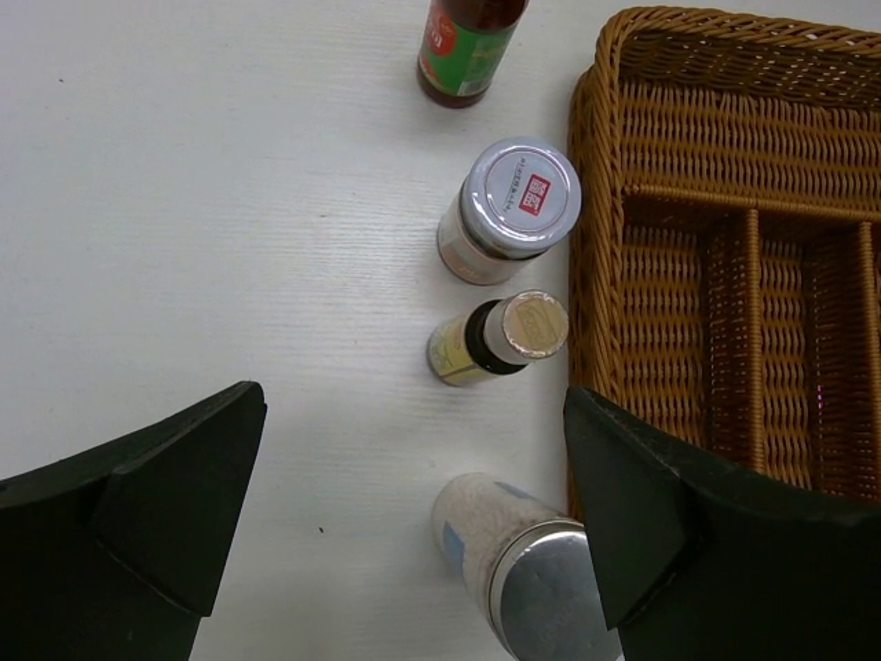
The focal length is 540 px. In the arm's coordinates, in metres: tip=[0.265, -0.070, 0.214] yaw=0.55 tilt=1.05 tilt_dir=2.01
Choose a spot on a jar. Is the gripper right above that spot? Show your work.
Jar: at (510, 333)
Going straight down, the gripper lands at: (364, 408)
Offset right in the image ~ 0.047 m
Offset up in the image ~ 0.026 m
Image right, in the arm's axes = (cos(yaw), sin(yaw)) = (cos(0.55), sin(0.55)) = (0.853, 0.523)
Image up, in the arm's axes = (-sin(yaw), cos(yaw)) = (-0.523, 0.853)
Move = offset right * image right + offset up * image up = 0.047 * (0.853, 0.523) + 0.026 * (-0.523, 0.853) = (0.026, 0.047) m
Goal = tip + move = (0.265, -0.070) + (0.026, 0.047) = (0.291, -0.023) m
Length of the move = sqrt(0.026**2 + 0.047**2) = 0.054 m
Lined up (within 0.02 m)? 0.054 >= 0.02, so no
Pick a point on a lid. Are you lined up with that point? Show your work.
Lid: at (521, 193)
Going straight down, the gripper lands at: (364, 408)
Offset right in the image ~ 0.072 m
Offset up in the image ~ 0.108 m
Image right, in the arm's axes = (cos(yaw), sin(yaw)) = (cos(0.55), sin(0.55)) = (0.853, 0.523)
Image up, in the arm's axes = (-sin(yaw), cos(yaw)) = (-0.523, 0.853)
Move = offset right * image right + offset up * image up = 0.072 * (0.853, 0.523) + 0.108 * (-0.523, 0.853) = (0.005, 0.130) m
Goal = tip + move = (0.265, -0.070) + (0.005, 0.130) = (0.270, 0.060) m
Length of the move = sqrt(0.005**2 + 0.130**2) = 0.130 m
Lined up (within 0.02 m)? 0.130 >= 0.02, so no
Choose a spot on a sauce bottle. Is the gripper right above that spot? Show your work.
Sauce bottle: at (470, 33)
Going straight down, the gripper lands at: (364, 408)
Offset right in the image ~ 0.049 m
Offset up in the image ~ 0.207 m
Image right, in the arm's axes = (cos(yaw), sin(yaw)) = (cos(0.55), sin(0.55)) = (0.853, 0.523)
Image up, in the arm's axes = (-sin(yaw), cos(yaw)) = (-0.523, 0.853)
Move = offset right * image right + offset up * image up = 0.049 * (0.853, 0.523) + 0.207 * (-0.523, 0.853) = (-0.066, 0.202) m
Goal = tip + move = (0.265, -0.070) + (-0.066, 0.202) = (0.199, 0.132) m
Length of the move = sqrt((-0.066)**2 + 0.202**2) = 0.213 m
Lined up (within 0.02 m)? 0.213 >= 0.02, so no
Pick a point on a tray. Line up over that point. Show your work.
Tray: at (726, 130)
Going straight down, the gripper lands at: (364, 408)
Offset right in the image ~ 0.266 m
Offset up in the image ~ 0.209 m
Image right, in the arm's axes = (cos(yaw), sin(yaw)) = (cos(0.55), sin(0.55)) = (0.853, 0.523)
Image up, in the arm's axes = (-sin(yaw), cos(yaw)) = (-0.523, 0.853)
Move = offset right * image right + offset up * image up = 0.266 * (0.853, 0.523) + 0.209 * (-0.523, 0.853) = (0.118, 0.317) m
Goal = tip + move = (0.265, -0.070) + (0.118, 0.317) = (0.383, 0.247) m
Length of the move = sqrt(0.118**2 + 0.317**2) = 0.338 m
Lined up to begin with (within 0.02 m)? 0.338 >= 0.02, so no
